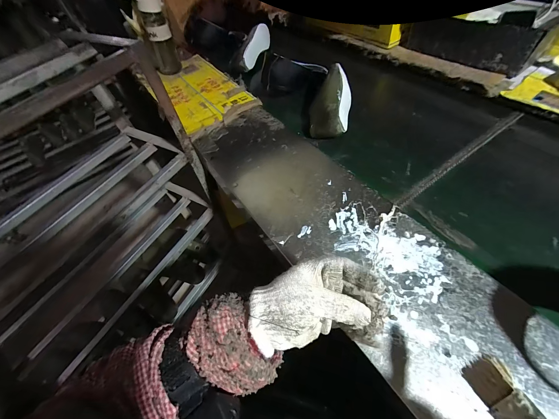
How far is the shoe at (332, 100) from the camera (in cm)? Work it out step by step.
Edges: (333, 63), (332, 137)
Physical size parallel to the image plane ≈ 18.8 cm
Apparent size = √((333 − 332)² + (137 − 63)²) = 74 px
Focal length ≈ 240 px
Depth = focal length × physical size ÷ apparent size = 240 × 18.8 ÷ 74 = 61.0 cm
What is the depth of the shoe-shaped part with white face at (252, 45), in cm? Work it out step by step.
Edges: (268, 27), (240, 69)
Physical size parallel to the image plane ≈ 17.9 cm
Apparent size = √((268 − 240)² + (69 − 27)²) = 50 px
Depth = focal length × physical size ÷ apparent size = 240 × 17.9 ÷ 50 = 85.9 cm
